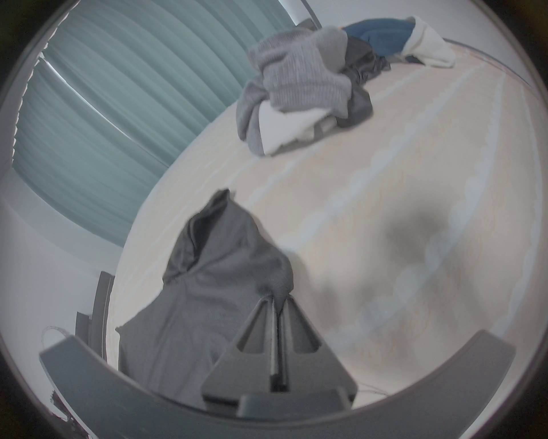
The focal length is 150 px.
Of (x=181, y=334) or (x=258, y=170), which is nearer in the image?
(x=181, y=334)

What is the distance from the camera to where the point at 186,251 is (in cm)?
16.2

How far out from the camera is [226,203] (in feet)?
0.554

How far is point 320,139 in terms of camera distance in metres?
0.153

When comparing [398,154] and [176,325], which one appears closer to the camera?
[398,154]

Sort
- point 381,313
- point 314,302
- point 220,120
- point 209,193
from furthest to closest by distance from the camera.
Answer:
point 220,120
point 209,193
point 314,302
point 381,313

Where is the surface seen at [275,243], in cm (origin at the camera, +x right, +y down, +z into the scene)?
(0.2, 2.0, 12.2)

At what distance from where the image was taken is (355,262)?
3.35 inches

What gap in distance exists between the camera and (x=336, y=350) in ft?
0.216

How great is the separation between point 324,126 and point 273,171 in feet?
0.251

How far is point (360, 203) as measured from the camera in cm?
10.0

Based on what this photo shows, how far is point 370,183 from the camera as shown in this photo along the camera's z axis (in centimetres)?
10.1

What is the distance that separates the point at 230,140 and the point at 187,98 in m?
1.111

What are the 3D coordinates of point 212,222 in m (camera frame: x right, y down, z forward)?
(-0.071, 0.003, 0.165)

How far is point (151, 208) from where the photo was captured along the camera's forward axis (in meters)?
0.568

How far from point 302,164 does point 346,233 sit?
0.089 m

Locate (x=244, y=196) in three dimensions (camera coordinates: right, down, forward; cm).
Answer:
(-3.5, -2.8, 17.6)

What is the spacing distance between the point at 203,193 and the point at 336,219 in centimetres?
23.8

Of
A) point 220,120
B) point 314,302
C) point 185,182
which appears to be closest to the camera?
point 314,302

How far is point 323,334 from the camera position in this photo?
74 millimetres

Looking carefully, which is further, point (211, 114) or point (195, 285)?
point (211, 114)

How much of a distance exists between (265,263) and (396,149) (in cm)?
14.8

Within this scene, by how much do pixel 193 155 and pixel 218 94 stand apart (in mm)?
867
